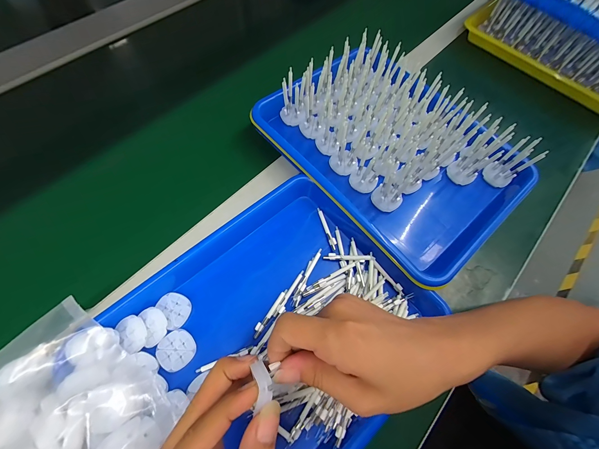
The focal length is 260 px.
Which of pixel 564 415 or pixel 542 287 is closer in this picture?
pixel 564 415

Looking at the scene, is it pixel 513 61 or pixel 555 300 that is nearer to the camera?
pixel 555 300

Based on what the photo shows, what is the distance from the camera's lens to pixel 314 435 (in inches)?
9.43

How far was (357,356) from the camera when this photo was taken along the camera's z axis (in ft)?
0.509

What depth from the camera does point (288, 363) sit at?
0.174 m

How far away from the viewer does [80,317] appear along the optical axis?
23.6 cm

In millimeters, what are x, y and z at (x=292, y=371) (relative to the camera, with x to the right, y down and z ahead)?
(-4, 98, 173)

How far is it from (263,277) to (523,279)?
3.934 ft

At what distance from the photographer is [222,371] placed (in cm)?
18.0

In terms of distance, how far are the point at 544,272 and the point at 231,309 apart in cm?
128.3

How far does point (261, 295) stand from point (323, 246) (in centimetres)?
9.5

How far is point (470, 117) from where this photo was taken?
0.329 m

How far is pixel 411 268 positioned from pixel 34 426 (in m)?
0.349

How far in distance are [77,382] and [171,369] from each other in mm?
72

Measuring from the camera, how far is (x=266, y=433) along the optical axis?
0.505 ft

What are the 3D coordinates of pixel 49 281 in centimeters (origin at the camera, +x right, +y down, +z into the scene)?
(-51.5, 11.7, 53.7)

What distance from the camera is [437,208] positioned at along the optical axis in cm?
34.3

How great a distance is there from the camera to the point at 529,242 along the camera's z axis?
0.358m

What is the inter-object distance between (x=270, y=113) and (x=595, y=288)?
1445mm

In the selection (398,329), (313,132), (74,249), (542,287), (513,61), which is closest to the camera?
(398,329)

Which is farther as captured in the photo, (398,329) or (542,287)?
(542,287)

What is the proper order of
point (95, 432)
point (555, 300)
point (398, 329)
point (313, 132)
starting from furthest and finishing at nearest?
point (313, 132)
point (555, 300)
point (95, 432)
point (398, 329)

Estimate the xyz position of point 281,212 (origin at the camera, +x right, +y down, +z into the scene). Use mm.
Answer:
(-24, -16, 341)
